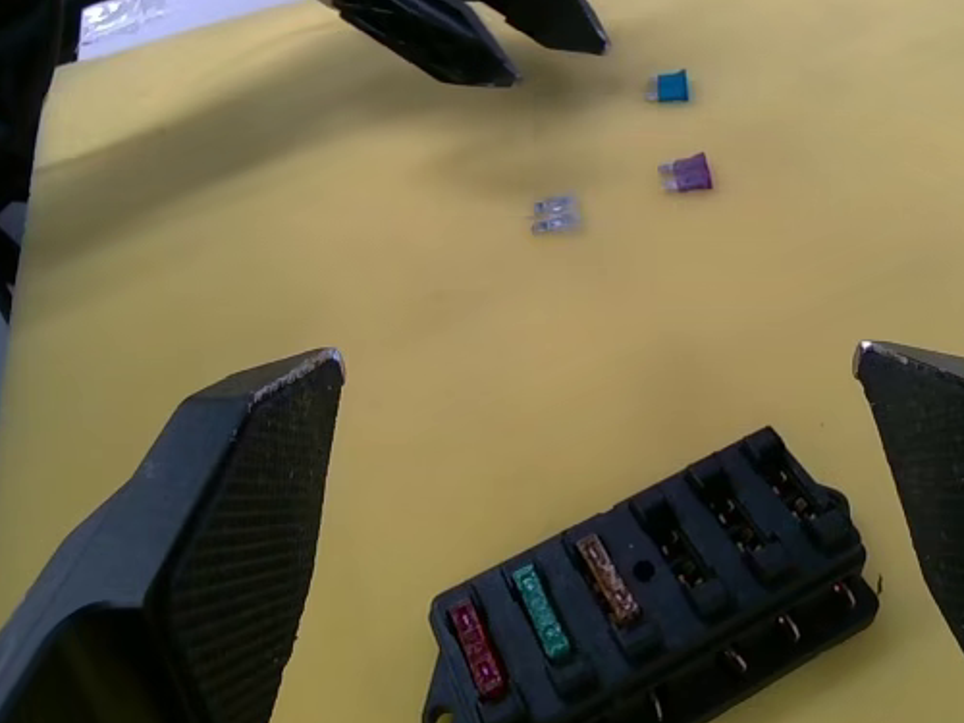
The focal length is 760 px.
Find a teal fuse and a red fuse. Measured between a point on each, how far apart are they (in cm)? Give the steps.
Teal fuse: pixel (554, 641), depth ≈ 15.1 cm
Red fuse: pixel (467, 625), depth ≈ 15.7 cm
Gap across the image ≈ 1.8 cm
Depth gap = 15.7 - 15.1 = 0.6 cm
Straight-line distance = sqrt(gap across the image^2 + depth gap^2) = sqrt(1.8^2 + 0.6^2) = 1.9 cm
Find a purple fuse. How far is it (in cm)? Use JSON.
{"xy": [685, 174], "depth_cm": 29.9}
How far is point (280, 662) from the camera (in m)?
0.079
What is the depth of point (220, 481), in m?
0.066
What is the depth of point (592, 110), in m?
0.338
